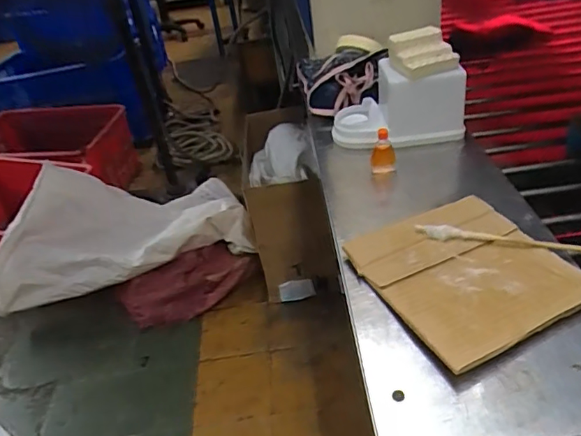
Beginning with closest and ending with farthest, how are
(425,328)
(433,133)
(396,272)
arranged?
(425,328) → (396,272) → (433,133)

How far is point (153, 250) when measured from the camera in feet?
5.416

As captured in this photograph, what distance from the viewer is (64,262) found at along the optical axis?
1.615m

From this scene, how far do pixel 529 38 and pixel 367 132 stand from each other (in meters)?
0.613

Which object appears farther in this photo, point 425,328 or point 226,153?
point 226,153

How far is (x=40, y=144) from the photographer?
8.011ft

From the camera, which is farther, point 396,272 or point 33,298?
point 33,298

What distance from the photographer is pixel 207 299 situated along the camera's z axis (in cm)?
166.4

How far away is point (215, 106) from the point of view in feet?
9.288

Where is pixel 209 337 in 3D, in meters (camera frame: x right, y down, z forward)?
(-0.246, 0.364, 1.566)

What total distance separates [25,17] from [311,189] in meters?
1.611

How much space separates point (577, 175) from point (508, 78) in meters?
0.315

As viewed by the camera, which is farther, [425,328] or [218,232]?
[218,232]

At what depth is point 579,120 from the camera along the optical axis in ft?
2.531

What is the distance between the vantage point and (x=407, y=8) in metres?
0.921

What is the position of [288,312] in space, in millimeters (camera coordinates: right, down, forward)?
(-7, 301, 1628)

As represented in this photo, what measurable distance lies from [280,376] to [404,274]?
101.4cm

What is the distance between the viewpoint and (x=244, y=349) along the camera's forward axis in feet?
5.007

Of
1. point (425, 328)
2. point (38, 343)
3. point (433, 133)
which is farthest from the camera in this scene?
point (38, 343)

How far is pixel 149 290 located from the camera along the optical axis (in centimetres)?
165.3

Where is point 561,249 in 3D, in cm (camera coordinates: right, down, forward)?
(28.0, 3.3, 51.7)

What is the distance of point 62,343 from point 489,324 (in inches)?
58.68

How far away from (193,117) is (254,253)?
122.4cm
